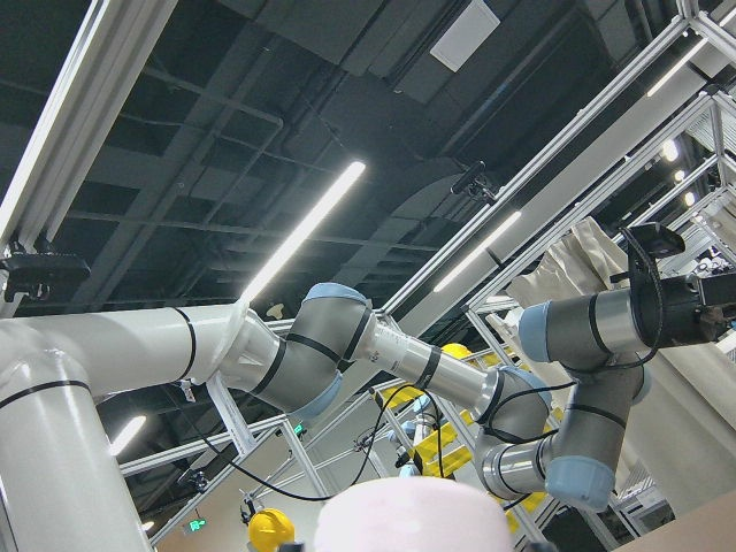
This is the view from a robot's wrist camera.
- Could you estimate how much farther the spot at pixel (688, 535) is from the camera than the spot at pixel (610, 353)? [inches] Return JSON.
- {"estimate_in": 16.4}
- Any idea how far the spot at pixel (679, 122) is from the spot at pixel (688, 535)? [inches] Return JSON.
- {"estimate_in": 51.3}
- Say which is more distant from the camera: the spot at pixel (77, 320) or the spot at pixel (649, 431). Return JSON.
- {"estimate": "spot at pixel (649, 431)"}
- Find the depth of the spot at pixel (480, 393). [inches] Return JSON.
- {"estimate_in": 42.6}
- Report the depth value at the spot at pixel (679, 122). [inches] Return JSON.
- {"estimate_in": 70.4}
